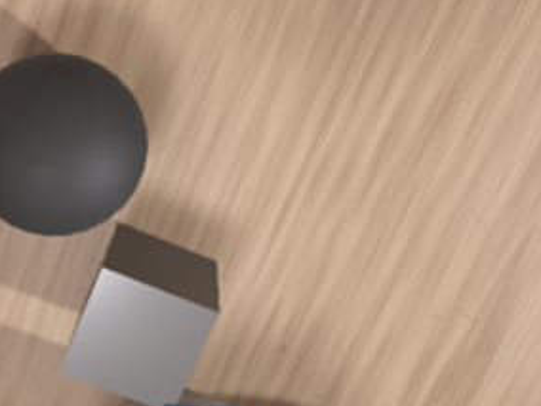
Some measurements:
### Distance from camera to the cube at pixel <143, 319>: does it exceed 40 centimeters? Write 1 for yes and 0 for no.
0

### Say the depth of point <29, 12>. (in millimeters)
219 millimeters

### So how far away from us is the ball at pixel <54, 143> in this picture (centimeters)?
17.9 centimeters

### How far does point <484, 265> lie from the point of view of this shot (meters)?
0.265 meters

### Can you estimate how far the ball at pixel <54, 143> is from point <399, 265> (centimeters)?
14.0 centimeters

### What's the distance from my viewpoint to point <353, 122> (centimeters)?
24.2 centimeters

